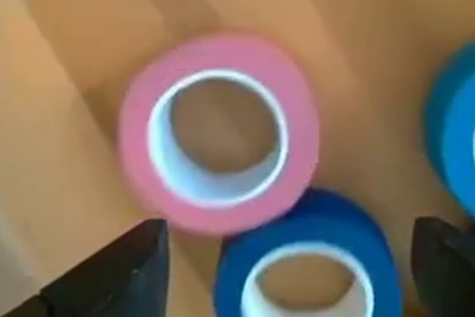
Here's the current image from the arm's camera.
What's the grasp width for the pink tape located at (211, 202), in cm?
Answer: 6.0 cm.
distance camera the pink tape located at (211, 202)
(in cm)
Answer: 17.8 cm.
